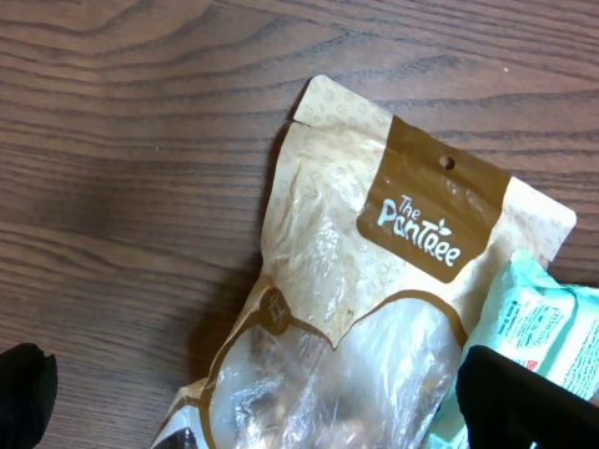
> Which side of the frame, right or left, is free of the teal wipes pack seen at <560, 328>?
left
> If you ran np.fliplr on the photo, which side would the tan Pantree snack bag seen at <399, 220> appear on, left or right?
left
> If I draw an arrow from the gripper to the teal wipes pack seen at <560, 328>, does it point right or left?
right
